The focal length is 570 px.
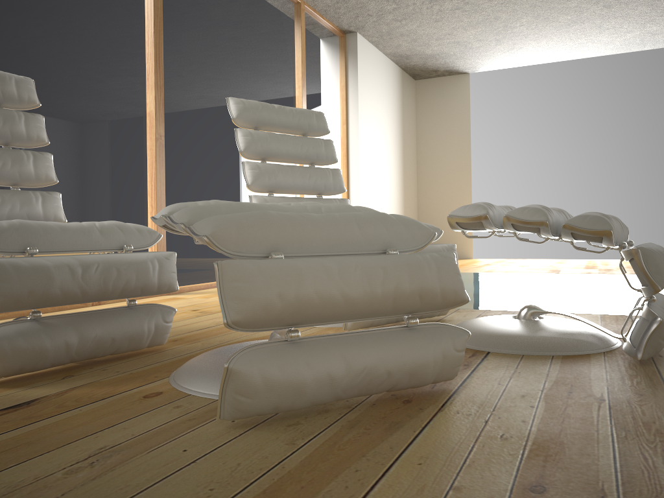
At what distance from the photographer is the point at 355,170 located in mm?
5981

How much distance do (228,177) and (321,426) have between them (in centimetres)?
323

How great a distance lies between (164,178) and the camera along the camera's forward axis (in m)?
3.45

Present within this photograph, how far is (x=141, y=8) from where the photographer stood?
3.33 meters

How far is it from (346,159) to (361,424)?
16.6 feet

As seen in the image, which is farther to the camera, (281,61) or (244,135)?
(281,61)

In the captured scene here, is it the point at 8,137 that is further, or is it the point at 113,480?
the point at 8,137

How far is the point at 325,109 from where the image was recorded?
18.3 feet

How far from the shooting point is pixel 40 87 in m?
2.71

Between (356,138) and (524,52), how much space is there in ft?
7.94

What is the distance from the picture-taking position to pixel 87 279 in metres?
1.48

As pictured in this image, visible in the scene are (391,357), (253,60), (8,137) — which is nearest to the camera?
(391,357)

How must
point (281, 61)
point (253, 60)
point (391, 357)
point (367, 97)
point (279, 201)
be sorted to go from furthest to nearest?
point (367, 97)
point (281, 61)
point (253, 60)
point (279, 201)
point (391, 357)

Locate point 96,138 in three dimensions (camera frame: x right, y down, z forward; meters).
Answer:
(-1.23, -0.49, 3.01)

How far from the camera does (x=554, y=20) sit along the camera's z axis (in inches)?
226

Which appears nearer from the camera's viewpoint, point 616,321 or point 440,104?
point 616,321

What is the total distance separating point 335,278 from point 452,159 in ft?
22.5

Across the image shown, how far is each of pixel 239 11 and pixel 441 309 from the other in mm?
3612

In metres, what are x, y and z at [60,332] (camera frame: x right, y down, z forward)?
(-0.68, 0.26, 1.45)

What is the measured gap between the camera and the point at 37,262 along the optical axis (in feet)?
4.56

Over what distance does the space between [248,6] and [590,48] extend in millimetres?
4277

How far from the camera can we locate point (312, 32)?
5359 millimetres

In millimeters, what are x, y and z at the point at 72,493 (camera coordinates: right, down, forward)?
(-350, 353, 774)
